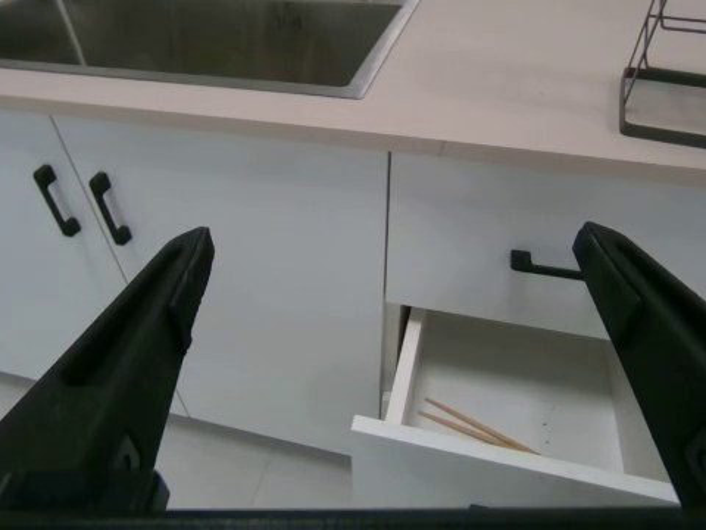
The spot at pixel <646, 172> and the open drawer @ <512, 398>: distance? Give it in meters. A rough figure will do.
0.41 meters
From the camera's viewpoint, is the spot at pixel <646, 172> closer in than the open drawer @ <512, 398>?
Yes
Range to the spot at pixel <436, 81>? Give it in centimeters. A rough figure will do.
55 centimeters
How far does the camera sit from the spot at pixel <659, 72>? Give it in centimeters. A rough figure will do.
52 centimeters
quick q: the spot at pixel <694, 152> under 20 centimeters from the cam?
No
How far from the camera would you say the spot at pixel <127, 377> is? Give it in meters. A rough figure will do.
0.08 meters
